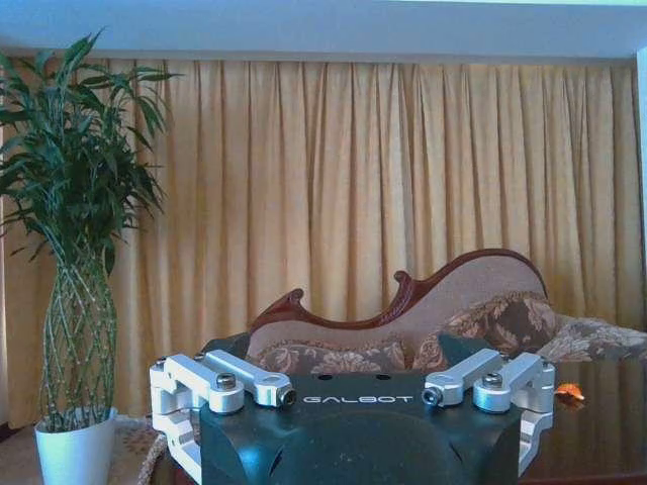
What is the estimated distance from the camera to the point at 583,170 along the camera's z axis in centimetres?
283.1

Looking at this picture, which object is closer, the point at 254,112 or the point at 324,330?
the point at 324,330

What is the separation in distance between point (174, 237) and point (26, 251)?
2.985 ft

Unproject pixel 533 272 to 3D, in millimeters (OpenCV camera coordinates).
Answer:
(1137, 135, 2161)

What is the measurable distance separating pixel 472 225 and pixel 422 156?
595mm

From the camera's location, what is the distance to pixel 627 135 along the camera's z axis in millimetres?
2823

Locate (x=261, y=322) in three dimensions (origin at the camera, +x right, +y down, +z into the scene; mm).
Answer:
(-327, 388, 2055)

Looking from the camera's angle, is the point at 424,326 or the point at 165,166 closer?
the point at 424,326

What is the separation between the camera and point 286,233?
2621mm

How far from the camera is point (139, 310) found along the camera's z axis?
248.9 centimetres

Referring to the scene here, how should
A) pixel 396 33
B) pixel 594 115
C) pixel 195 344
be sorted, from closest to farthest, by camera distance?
pixel 396 33
pixel 195 344
pixel 594 115

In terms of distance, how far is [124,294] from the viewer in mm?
2490

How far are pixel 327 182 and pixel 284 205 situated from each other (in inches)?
12.67

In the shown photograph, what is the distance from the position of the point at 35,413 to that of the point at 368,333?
2.151 m

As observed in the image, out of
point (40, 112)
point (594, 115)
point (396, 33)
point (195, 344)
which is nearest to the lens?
point (40, 112)

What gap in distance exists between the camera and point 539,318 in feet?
6.116

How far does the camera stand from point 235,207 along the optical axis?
8.485 feet

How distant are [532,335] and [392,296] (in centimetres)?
92.6

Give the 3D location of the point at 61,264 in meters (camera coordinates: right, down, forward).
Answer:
(-1.186, 0.075, 1.780)

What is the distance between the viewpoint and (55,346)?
178.3 centimetres

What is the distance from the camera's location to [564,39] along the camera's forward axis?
89.84 inches

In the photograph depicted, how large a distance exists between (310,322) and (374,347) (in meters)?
0.356

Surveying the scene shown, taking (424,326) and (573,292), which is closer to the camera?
(424,326)
